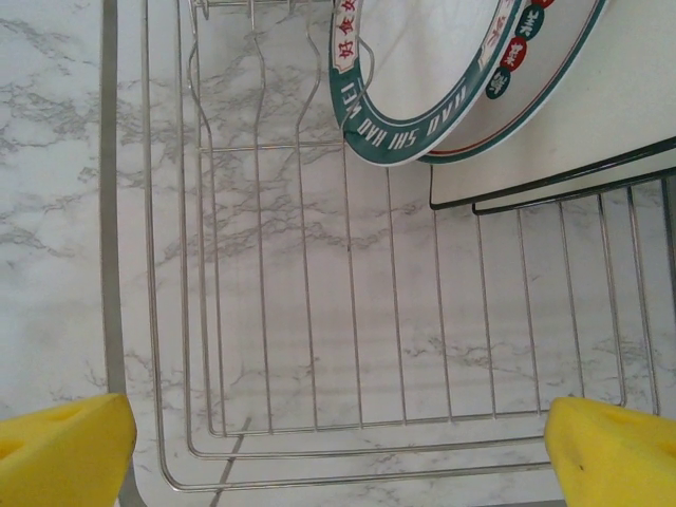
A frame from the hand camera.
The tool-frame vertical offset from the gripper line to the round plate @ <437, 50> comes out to 8 centimeters up.
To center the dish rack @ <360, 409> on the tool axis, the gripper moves 1 centimeter right and 15 centimeters down.
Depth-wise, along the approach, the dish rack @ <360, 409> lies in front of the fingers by 16 centimeters.
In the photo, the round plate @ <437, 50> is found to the right of the gripper.
